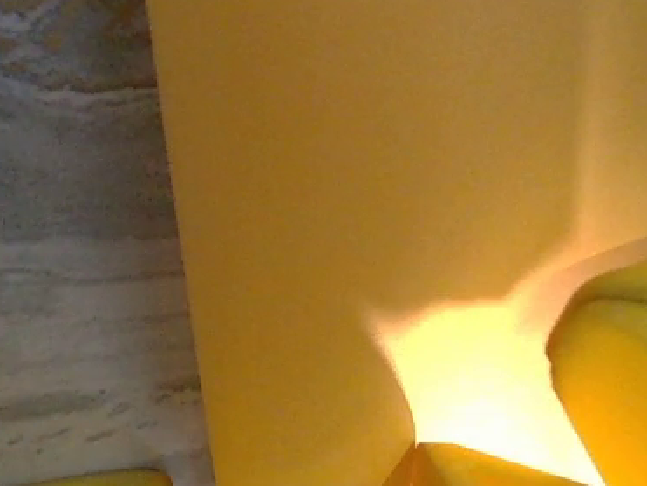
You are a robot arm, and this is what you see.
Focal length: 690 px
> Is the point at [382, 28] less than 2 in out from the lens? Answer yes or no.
no
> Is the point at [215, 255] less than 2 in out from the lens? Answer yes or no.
no
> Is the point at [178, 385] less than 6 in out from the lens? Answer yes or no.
yes
